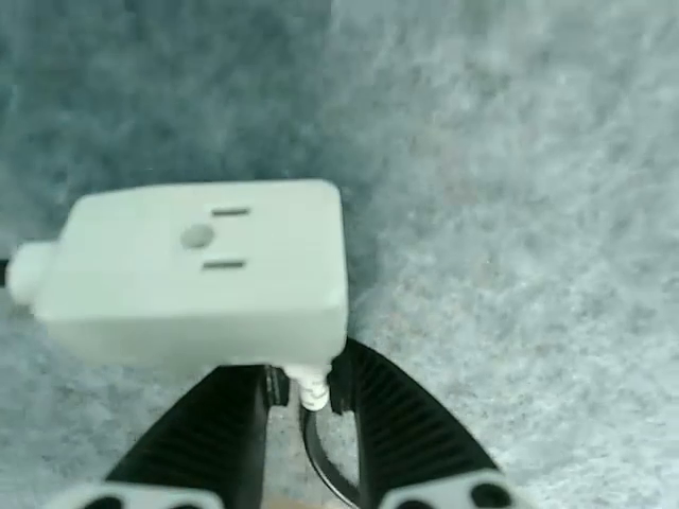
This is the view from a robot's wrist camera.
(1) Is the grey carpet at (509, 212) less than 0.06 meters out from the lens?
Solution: no
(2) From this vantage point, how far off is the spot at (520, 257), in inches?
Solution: 3.3 inches
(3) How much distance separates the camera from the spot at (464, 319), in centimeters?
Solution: 9.3 centimeters
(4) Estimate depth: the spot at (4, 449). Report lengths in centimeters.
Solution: 11.8 centimeters
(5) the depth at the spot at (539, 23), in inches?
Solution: 2.4 inches
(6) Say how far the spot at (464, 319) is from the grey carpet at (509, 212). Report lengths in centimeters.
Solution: 2.5 centimeters
